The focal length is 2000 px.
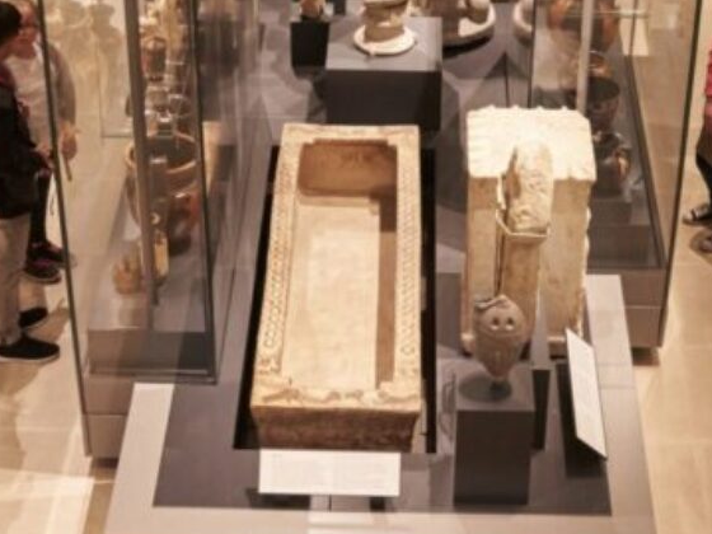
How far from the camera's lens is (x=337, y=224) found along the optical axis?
736 centimetres

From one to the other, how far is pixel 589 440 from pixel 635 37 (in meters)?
1.97

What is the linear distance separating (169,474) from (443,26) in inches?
124

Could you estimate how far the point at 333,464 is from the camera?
5963mm

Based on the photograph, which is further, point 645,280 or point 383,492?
point 645,280

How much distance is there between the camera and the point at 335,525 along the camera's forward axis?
19.8ft

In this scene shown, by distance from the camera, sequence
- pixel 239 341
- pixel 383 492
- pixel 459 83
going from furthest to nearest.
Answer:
pixel 459 83 → pixel 239 341 → pixel 383 492

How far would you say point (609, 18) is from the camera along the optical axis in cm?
748

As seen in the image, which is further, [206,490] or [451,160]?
[451,160]

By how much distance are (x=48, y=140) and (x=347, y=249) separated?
1.13 metres

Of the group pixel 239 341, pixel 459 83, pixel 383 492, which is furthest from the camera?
pixel 459 83

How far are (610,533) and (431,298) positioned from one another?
4.56 ft

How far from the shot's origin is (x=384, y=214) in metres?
7.42

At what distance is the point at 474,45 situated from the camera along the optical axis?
889cm

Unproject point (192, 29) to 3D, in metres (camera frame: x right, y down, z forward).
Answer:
(-0.50, -0.73, 6.20)

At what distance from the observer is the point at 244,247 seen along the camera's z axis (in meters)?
7.41

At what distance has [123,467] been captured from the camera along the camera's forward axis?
6259 mm

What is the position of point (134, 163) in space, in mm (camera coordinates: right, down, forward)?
(-705, -329, 6388)

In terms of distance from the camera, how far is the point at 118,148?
6335mm

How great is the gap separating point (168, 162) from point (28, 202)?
2.80 feet

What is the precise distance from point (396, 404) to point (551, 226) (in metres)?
1.01

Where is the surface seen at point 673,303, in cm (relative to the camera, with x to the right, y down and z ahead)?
(127, 14, 800)

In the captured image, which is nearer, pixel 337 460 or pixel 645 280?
pixel 337 460
